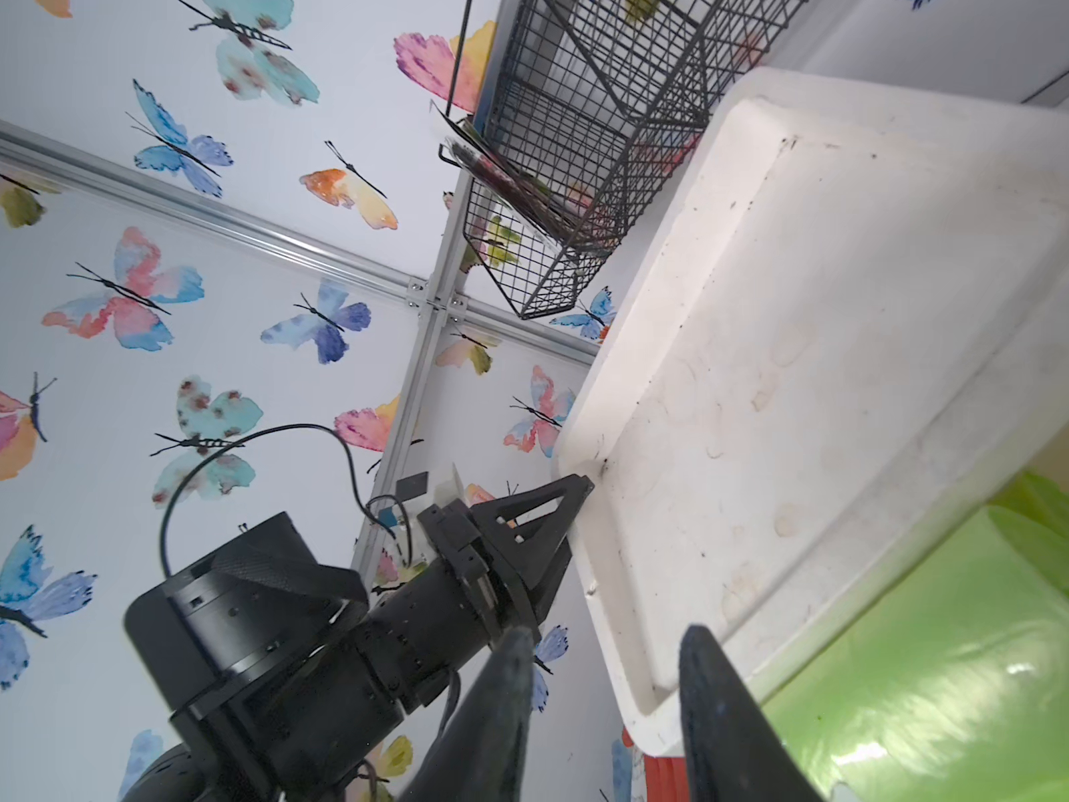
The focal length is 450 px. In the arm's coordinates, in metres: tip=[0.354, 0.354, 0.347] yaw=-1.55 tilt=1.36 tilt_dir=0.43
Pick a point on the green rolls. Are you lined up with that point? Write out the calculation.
Green rolls: pixel (989, 660)
Spot straight below the gripper: (890, 688)
Gap right in the picture ≈ 0.027 m
Gap up in the picture ≈ 0.003 m
Picture right, in the arm's axes = (cos(yaw), sin(yaw)) = (cos(-1.55), sin(-1.55)) = (0.021, -1.000)
Picture up, in the arm's axes = (-sin(yaw), cos(yaw)) = (1.000, 0.021)
Move = gap right * picture right + gap up * picture up = 0.027 * (0.021, -1.000) + 0.003 * (1.000, 0.021) = (0.004, -0.027) m
Target = tip + move = (0.354, 0.354) + (0.004, -0.027) = (0.358, 0.327) m
Distance to move = sqrt(0.004^2 + (-0.027)^2) = 0.027 m
Lined up (within 0.02 m)? 0.027 >= 0.02, so no
